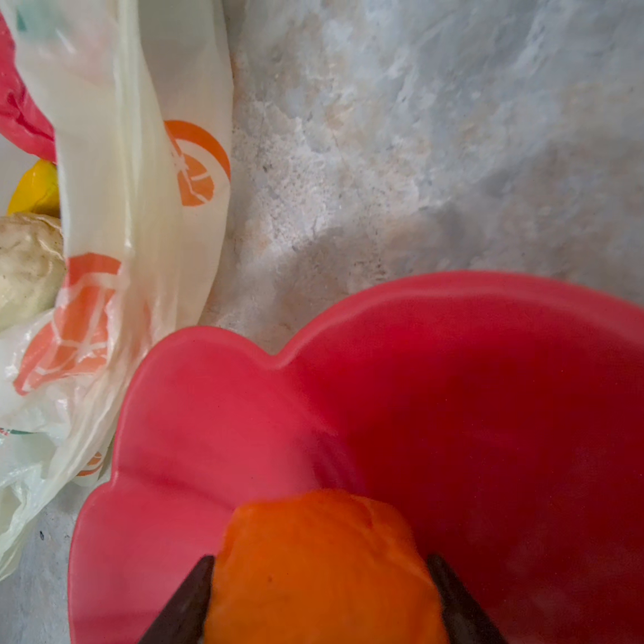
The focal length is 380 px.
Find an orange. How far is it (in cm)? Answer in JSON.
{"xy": [325, 597], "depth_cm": 6.8}
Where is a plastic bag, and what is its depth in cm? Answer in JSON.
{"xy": [8, 425], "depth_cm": 15.0}
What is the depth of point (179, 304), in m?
0.13
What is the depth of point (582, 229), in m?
0.09
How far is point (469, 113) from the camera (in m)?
0.10
